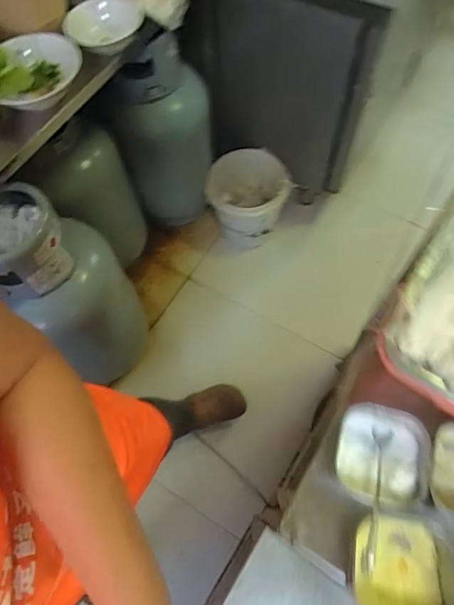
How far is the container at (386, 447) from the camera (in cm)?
50.9
